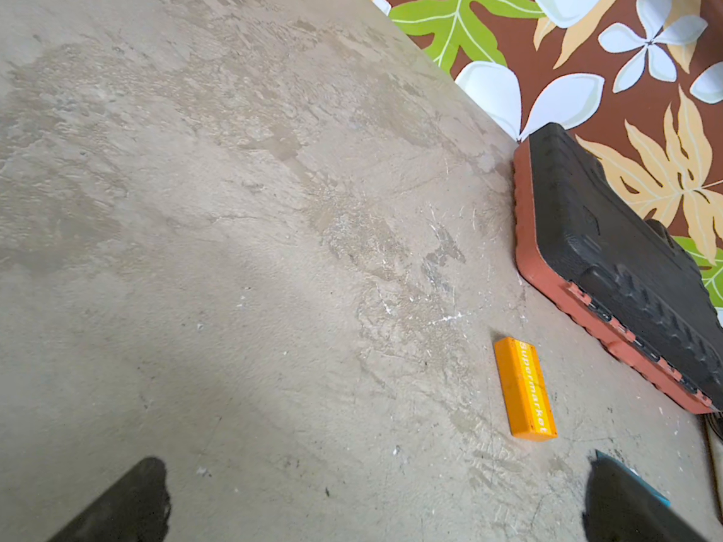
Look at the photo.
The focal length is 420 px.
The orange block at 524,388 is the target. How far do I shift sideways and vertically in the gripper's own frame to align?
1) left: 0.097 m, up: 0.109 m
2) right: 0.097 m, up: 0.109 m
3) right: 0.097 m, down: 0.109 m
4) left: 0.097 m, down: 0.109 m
3)
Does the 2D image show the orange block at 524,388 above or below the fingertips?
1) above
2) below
1)
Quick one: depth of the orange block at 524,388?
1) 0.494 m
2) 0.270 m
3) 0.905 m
2)
